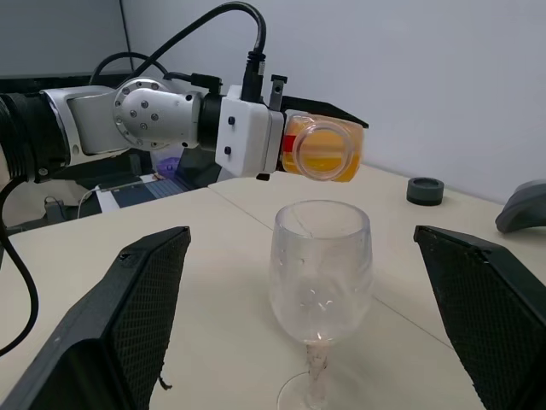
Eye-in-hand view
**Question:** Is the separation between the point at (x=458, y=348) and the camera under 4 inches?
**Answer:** Yes

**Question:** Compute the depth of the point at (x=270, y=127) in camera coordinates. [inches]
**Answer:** About 8.8 inches

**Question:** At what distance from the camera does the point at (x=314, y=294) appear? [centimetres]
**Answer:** About 20.7 centimetres

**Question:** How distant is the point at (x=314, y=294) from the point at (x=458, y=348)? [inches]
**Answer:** About 5.1 inches

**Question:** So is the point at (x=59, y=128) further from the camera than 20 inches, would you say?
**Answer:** No

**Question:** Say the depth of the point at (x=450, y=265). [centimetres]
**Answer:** About 8.5 centimetres

